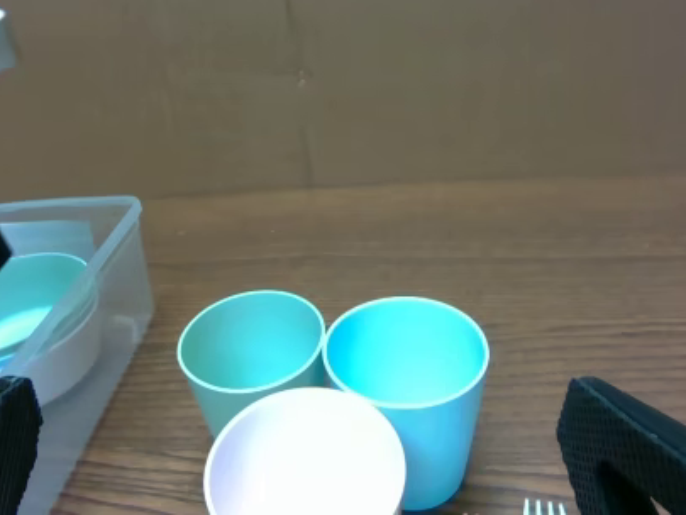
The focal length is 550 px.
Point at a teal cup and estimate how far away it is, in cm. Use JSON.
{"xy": [407, 354], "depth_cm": 29.6}
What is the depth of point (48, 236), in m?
0.441
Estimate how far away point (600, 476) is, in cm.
8.3
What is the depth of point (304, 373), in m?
0.251
